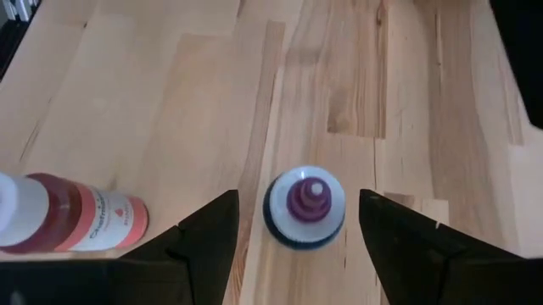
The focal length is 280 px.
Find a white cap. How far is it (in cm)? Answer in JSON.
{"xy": [23, 193], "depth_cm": 10.3}
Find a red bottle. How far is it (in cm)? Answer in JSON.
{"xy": [61, 216], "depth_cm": 11.6}
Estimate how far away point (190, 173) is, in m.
0.200
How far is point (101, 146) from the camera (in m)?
0.209
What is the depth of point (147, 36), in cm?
24.2
